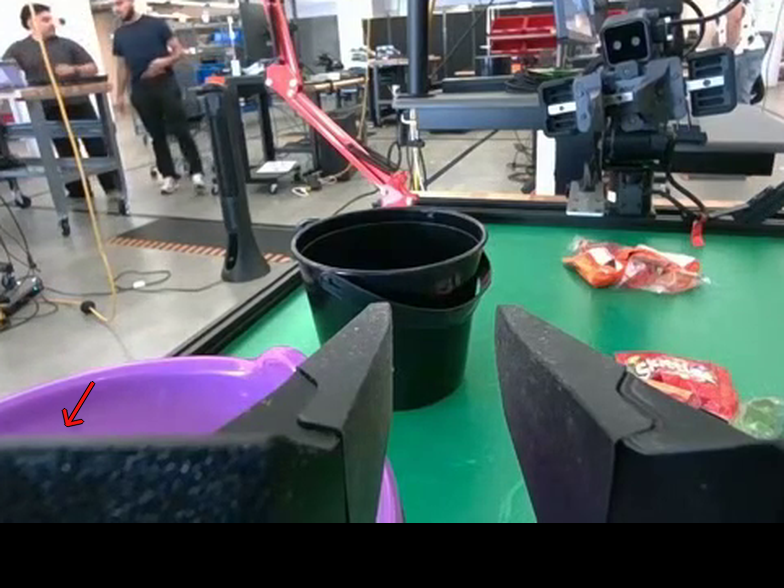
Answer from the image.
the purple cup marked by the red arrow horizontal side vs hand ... left
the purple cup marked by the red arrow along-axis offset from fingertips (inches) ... 2.3
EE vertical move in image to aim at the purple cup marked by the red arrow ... down
